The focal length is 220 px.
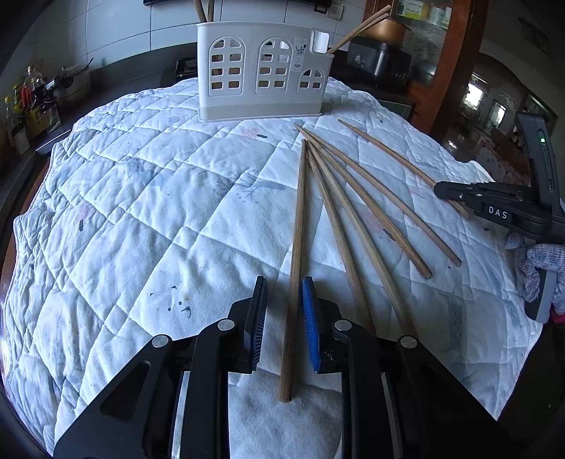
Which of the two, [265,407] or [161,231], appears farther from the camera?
[161,231]

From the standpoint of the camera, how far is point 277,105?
0.276 meters

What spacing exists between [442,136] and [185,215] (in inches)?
54.50

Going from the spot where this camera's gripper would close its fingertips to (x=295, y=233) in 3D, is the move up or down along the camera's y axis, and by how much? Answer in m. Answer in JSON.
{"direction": "up", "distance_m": 0.031}

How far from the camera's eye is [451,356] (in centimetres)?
10.2

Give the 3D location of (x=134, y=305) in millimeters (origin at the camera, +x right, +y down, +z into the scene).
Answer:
(-94, 48, 105)

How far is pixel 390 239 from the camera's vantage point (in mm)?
163

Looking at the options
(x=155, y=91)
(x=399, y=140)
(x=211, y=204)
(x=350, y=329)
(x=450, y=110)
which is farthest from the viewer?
(x=450, y=110)

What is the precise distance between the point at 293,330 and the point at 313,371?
1.05 inches

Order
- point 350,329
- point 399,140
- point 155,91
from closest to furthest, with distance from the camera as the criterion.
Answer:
point 350,329
point 399,140
point 155,91

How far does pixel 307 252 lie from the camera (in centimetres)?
14.8

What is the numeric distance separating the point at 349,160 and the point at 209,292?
192 millimetres

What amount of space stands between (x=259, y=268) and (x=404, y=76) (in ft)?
3.753

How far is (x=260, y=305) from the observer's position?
92 millimetres

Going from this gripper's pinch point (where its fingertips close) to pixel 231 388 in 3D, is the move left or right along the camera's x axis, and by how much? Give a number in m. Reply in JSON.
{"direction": "left", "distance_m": 0.027}

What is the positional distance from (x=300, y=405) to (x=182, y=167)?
0.704 ft

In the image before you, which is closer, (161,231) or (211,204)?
(161,231)

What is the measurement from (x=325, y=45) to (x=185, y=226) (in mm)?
334

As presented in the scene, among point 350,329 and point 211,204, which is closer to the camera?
point 350,329

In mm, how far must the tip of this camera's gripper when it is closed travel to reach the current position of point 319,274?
24

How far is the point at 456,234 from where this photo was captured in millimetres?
185

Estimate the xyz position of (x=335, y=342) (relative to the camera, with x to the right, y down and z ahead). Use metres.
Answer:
(0.019, 0.042, 0.071)

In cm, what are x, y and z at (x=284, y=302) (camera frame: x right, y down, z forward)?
(0.0, 4.3, 12.3)

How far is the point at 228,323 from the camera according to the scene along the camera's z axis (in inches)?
2.98

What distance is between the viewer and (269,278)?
0.433 feet

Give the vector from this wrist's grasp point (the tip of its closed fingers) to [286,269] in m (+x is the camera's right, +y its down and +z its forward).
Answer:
(0.001, -0.009, 0.007)

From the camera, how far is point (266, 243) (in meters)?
0.148
